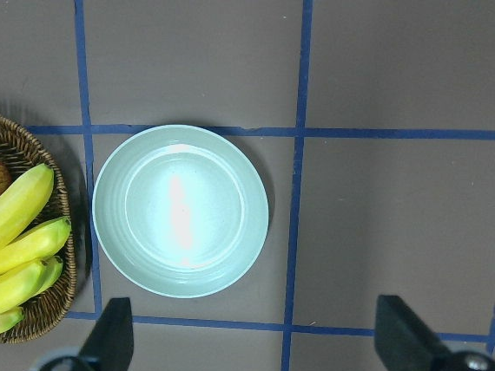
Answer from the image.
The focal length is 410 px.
Operator: What translation of the gripper, in its own frame, lands the fingertips on the basket at <23, 144> in millimeters? A rough figure will do. Spell it out.
Robot: left: two hundred forty-one millimetres, up: forty-six millimetres, forward: three hundred one millimetres
